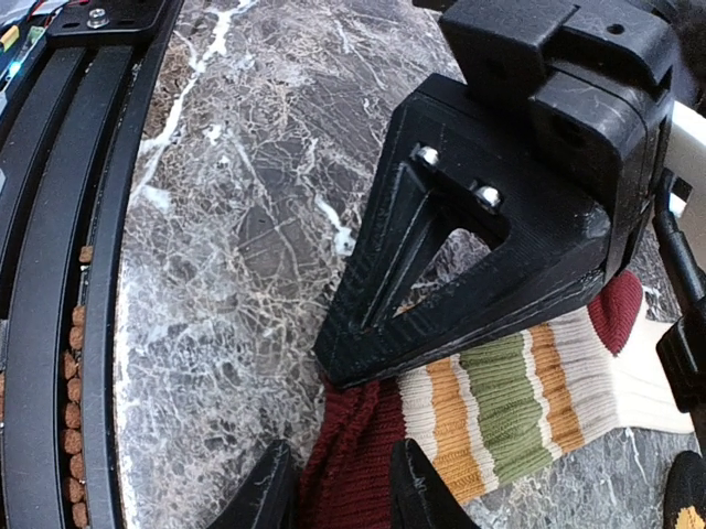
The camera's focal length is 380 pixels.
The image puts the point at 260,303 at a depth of 13 cm.
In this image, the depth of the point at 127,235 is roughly 12 cm.
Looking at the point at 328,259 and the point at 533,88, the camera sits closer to the point at 533,88.
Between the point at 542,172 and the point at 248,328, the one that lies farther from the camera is the point at 248,328.
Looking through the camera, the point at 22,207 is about 11 cm away.
